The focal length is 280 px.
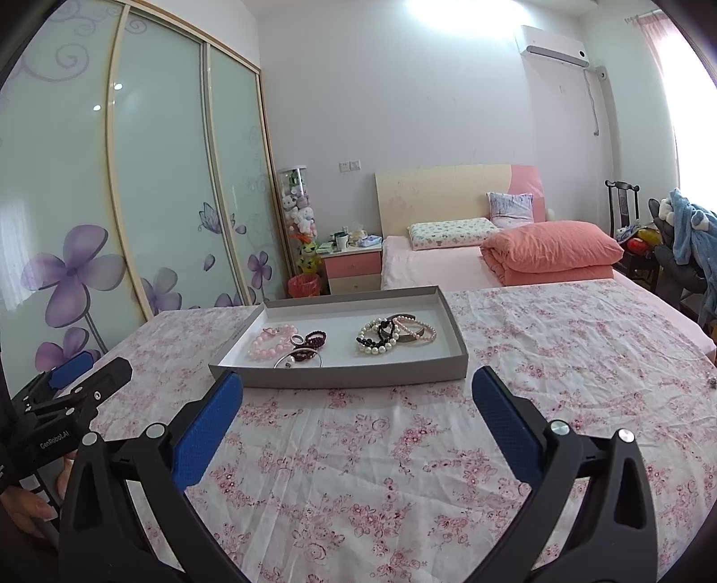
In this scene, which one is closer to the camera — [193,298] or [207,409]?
[207,409]

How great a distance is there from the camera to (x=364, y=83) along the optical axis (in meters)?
1.870

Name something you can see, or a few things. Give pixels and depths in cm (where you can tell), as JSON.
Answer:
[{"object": "silver bangle", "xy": [299, 359]}, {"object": "pink bead bracelet", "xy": [269, 343]}, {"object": "shallow grey tray", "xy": [341, 375], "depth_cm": 29.9}]

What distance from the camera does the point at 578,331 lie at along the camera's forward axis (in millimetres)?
312

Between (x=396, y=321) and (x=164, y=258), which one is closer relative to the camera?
(x=396, y=321)

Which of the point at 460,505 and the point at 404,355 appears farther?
the point at 404,355

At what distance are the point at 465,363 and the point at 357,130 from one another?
2276 mm

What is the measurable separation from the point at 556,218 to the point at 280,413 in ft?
9.193

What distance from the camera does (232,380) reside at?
0.100m

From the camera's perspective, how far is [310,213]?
86.58 inches

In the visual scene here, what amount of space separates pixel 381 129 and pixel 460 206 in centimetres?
92.1

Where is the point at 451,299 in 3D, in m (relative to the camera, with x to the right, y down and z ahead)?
(0.170, 0.016, 0.487)

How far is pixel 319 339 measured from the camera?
0.406 metres

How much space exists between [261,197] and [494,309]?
2.072m

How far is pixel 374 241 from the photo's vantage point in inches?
85.62

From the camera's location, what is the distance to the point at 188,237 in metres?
1.253

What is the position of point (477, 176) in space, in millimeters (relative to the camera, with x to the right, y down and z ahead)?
(990, -959, 2015)

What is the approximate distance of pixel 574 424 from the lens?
7.28 inches
